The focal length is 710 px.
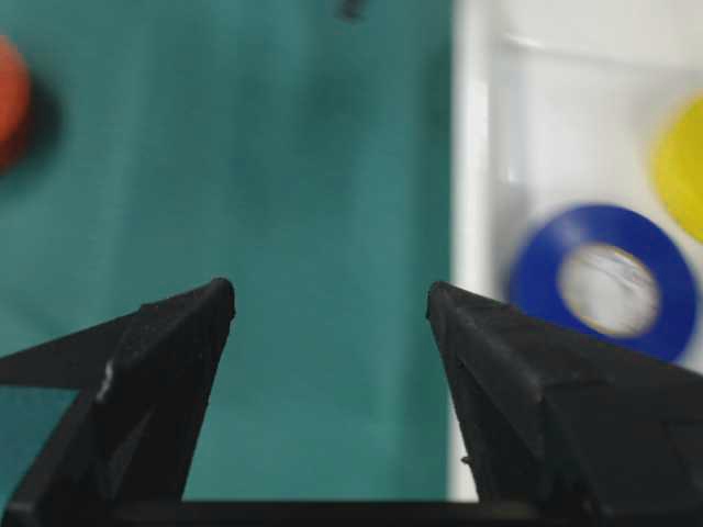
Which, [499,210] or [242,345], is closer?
[242,345]

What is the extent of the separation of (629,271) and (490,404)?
187 mm

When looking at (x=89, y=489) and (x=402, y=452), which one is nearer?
(x=89, y=489)

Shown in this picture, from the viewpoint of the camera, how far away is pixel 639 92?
13.31 inches

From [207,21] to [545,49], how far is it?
0.16 meters

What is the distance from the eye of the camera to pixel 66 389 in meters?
0.09

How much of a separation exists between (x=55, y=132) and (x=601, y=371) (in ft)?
0.91

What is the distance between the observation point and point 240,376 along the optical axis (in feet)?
0.92

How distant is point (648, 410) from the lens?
0.08 m

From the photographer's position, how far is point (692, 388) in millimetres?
88

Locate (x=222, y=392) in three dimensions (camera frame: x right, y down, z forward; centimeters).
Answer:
(-4.8, 4.6, 27.6)

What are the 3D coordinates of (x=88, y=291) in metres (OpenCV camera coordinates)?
(-0.103, 0.007, 0.285)

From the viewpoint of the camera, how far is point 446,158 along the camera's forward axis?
1.049 feet

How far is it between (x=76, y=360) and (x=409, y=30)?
11.17 inches

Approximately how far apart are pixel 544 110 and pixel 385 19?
88 mm

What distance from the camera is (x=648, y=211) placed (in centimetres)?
31.7

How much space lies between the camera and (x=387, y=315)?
293 millimetres

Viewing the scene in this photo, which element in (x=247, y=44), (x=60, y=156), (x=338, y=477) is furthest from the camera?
(x=247, y=44)

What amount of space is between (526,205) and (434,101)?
0.213 ft

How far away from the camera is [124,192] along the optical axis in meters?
0.30

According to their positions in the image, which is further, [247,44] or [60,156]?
[247,44]

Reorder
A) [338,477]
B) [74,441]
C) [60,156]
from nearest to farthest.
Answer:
[74,441], [338,477], [60,156]

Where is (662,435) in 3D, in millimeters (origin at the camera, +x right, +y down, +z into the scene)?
(35, 18, 79)
